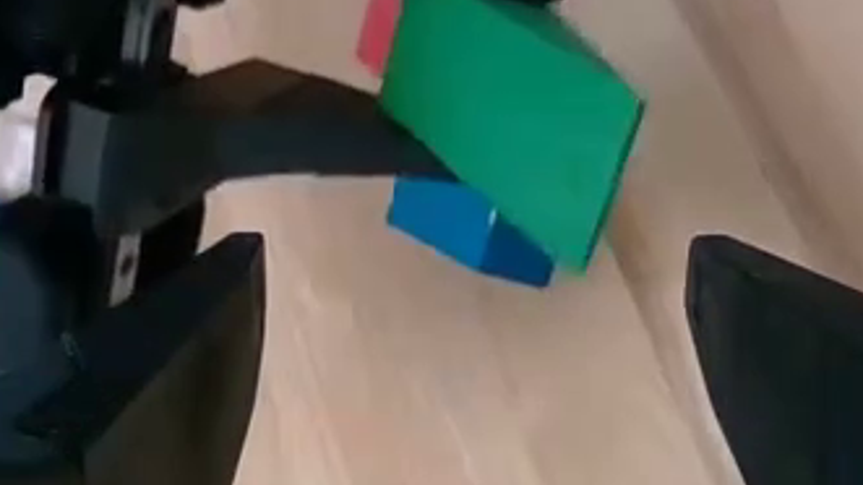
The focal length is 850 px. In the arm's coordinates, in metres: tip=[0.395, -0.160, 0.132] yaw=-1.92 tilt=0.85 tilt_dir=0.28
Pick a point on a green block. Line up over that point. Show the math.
Green block: pixel (507, 92)
Going straight down, the gripper lands at: (739, 342)
Error right in the image ~ -0.004 m
Error up in the image ~ 0.034 m
Image right, in the arm's axes = (cos(yaw), sin(yaw)) = (cos(-1.92), sin(-1.92)) = (-0.342, -0.940)
Image up, in the arm's axes = (-sin(yaw), cos(yaw)) = (0.940, -0.342)
Move = error right * image right + error up * image up = -0.004 * (-0.342, -0.940) + 0.034 * (0.940, -0.342) = (0.033, -0.008) m
New position = tip + move = (0.395, -0.160) + (0.033, -0.008) = (0.428, -0.168) m
Length of the move = sqrt(0.033**2 + (-0.008)**2) = 0.034 m
Already lined up (within 0.02 m)? 0.034 >= 0.02, so no
